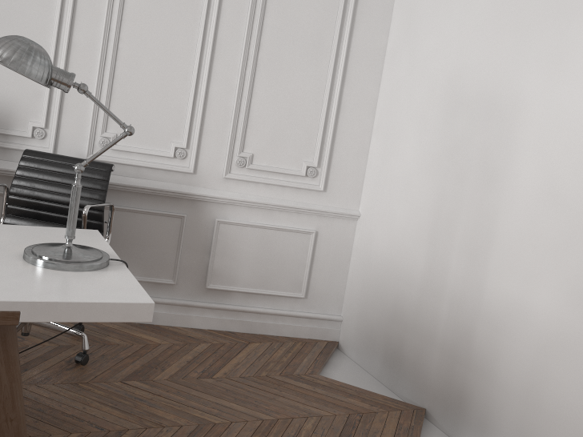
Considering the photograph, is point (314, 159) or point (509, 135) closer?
point (509, 135)

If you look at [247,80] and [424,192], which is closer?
[424,192]

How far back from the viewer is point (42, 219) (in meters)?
3.58

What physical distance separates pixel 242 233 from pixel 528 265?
171 centimetres

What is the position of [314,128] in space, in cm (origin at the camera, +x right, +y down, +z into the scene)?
(13, -52, 407)

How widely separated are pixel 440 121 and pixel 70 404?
2162 millimetres

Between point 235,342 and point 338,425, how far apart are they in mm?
1002

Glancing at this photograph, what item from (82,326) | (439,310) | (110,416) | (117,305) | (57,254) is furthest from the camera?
(82,326)

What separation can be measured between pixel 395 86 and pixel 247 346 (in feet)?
5.49

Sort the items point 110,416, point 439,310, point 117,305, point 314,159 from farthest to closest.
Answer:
point 314,159 > point 439,310 > point 110,416 > point 117,305

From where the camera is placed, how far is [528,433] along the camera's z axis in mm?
2936

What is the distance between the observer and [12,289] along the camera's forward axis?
199 centimetres

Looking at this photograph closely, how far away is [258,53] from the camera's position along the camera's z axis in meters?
3.93

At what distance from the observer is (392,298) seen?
3.85 m

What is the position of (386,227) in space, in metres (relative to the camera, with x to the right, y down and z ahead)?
(0.53, 0.05, 3.94)

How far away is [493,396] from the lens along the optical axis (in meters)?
3.13

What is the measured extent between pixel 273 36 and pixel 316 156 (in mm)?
729

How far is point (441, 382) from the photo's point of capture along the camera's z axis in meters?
3.44

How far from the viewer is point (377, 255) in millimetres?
4000

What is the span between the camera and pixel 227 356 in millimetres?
3809

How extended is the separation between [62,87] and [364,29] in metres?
2.22

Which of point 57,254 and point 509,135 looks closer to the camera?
point 57,254

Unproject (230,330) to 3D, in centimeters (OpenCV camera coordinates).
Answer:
(-35, 65, 419)
